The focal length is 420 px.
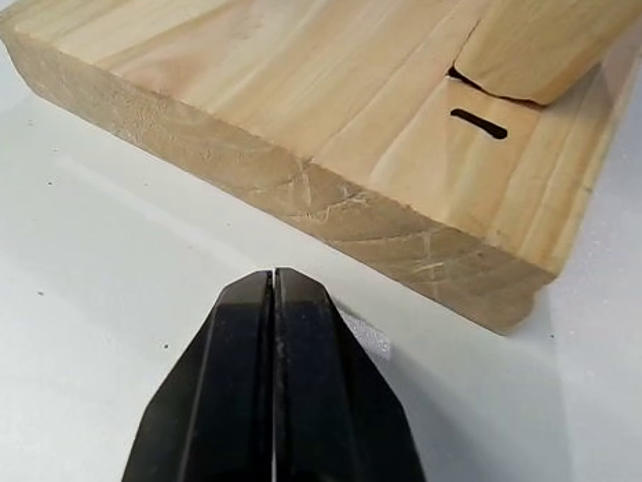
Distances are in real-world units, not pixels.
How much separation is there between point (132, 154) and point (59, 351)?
0.064 m

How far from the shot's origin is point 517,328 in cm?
10.3

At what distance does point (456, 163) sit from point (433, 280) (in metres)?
0.027

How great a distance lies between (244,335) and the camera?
6.8 centimetres

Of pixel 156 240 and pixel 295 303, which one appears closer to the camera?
pixel 295 303

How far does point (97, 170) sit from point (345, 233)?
0.080 meters

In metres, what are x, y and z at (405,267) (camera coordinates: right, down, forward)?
(0.020, 0.006, 0.102)

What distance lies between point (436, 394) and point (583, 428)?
30mm

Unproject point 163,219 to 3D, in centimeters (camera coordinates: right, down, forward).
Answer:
(-4.5, -0.6, 11.6)

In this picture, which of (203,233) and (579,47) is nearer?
(579,47)

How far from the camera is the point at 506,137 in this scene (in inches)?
3.86

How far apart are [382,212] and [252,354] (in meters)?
0.044

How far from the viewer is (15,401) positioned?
0.089 m

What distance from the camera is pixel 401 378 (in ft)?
0.314

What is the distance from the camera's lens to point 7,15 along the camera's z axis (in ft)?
0.394

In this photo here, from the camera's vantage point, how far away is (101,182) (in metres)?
0.122

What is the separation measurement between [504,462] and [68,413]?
0.309 ft

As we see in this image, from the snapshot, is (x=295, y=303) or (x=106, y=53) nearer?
(x=295, y=303)

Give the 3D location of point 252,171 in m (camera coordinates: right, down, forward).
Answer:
(-0.019, -0.019, 0.112)

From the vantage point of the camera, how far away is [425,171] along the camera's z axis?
0.093m

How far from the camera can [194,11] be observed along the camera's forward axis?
0.121m
